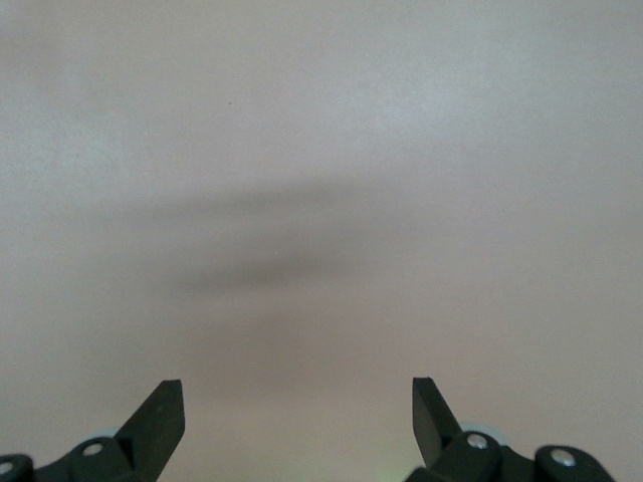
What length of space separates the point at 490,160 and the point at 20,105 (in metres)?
0.652

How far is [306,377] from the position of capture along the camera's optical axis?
62.4 centimetres

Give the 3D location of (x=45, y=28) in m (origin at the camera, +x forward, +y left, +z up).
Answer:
(0.511, 0.369, 0.284)

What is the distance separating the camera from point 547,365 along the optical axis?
586 millimetres

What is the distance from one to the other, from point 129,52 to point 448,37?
0.415m

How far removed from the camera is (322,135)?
0.521 m

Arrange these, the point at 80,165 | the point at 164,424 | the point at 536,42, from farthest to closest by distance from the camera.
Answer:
the point at 80,165, the point at 536,42, the point at 164,424

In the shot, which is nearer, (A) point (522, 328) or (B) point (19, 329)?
(A) point (522, 328)

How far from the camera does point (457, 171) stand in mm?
520

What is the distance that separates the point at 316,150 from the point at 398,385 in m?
0.384

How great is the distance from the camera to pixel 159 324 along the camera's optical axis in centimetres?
61.8

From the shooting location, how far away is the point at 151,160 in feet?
1.795

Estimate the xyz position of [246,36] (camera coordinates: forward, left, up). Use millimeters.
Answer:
(496, 99, 265)

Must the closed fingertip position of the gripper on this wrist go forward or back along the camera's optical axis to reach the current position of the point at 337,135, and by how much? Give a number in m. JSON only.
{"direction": "forward", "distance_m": 0.355}

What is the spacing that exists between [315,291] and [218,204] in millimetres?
191

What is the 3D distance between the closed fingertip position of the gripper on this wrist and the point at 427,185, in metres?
0.418

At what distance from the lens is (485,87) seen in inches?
19.35

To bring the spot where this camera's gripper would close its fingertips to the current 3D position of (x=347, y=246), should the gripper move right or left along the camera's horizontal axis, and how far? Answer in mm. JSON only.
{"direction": "right", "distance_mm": 44}

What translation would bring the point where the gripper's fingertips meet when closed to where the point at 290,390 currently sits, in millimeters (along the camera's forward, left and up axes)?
(468, 43, -181)

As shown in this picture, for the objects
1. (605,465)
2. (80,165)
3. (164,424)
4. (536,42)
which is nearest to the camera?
(164,424)

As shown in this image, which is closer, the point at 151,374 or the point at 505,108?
the point at 505,108

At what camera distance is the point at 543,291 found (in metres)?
0.556

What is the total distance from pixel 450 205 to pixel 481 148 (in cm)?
8.4

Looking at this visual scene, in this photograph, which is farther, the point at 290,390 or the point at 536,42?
the point at 290,390

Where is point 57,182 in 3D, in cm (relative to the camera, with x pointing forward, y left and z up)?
(56.6, 39.2, 8.9)

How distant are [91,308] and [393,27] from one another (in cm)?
60.9

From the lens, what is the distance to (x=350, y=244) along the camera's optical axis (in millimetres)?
559
